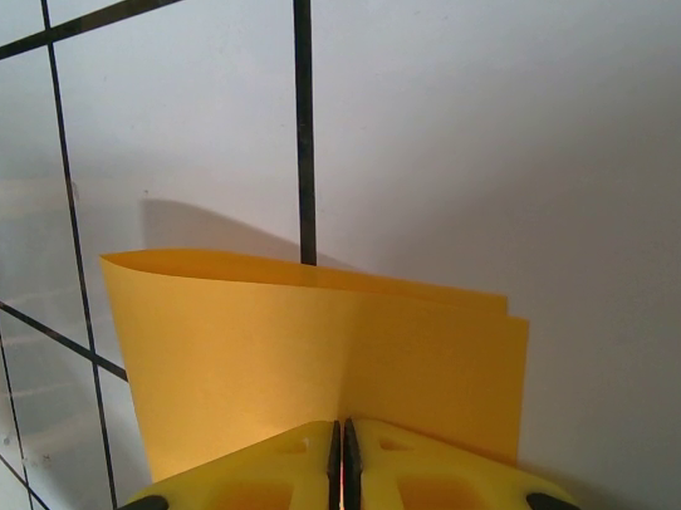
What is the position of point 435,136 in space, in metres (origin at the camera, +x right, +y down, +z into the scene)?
(0.014, -0.017, 0.072)

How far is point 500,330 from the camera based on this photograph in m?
0.070

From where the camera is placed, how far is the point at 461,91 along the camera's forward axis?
0.068 m

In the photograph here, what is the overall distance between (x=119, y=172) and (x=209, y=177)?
0.038 m

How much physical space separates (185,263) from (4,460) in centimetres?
25.3

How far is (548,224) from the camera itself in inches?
2.53

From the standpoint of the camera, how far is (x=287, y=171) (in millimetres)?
92

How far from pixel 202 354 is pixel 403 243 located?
0.170 feet

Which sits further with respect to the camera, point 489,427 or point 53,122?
point 53,122

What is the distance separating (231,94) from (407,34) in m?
0.040

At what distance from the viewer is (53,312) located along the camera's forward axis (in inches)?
7.08

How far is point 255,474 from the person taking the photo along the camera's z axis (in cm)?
7.0

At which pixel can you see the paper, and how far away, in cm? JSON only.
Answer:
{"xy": [298, 351], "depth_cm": 8.9}

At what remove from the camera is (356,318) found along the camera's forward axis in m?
0.081

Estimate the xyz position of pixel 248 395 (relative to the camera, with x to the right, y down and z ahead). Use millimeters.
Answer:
(-19, 28, 100)

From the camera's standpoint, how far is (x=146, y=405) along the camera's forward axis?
126mm

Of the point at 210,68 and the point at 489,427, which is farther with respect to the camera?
the point at 210,68

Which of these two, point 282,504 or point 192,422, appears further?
point 192,422
